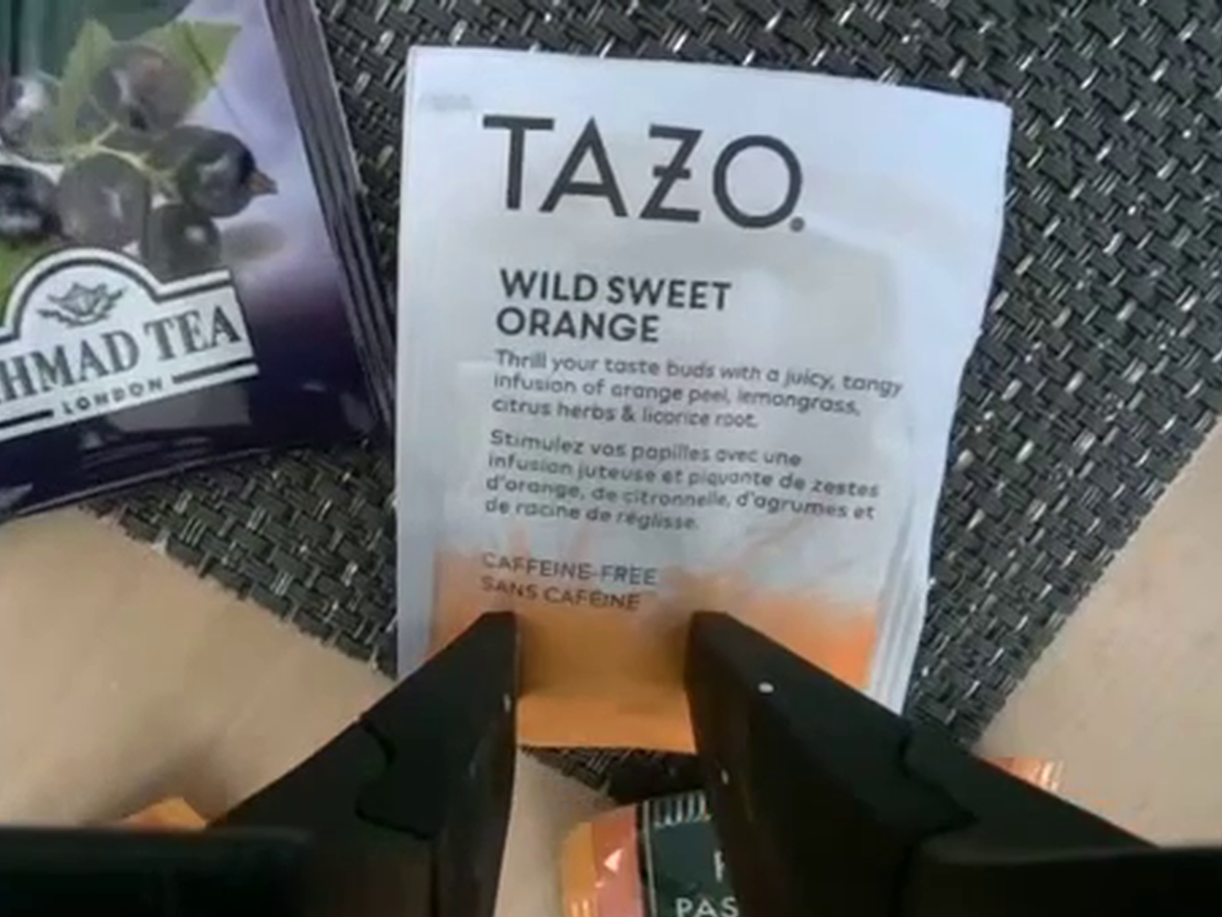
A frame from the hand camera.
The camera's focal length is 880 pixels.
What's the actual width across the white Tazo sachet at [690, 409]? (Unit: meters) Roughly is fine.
I'd say 0.07 m.
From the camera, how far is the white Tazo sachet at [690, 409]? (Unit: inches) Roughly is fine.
I'd estimate 4 in.
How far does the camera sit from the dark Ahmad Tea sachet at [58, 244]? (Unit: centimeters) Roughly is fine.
About 10 cm from the camera.
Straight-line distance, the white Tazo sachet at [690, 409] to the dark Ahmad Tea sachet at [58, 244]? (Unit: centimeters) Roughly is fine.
It comes to 8 cm.
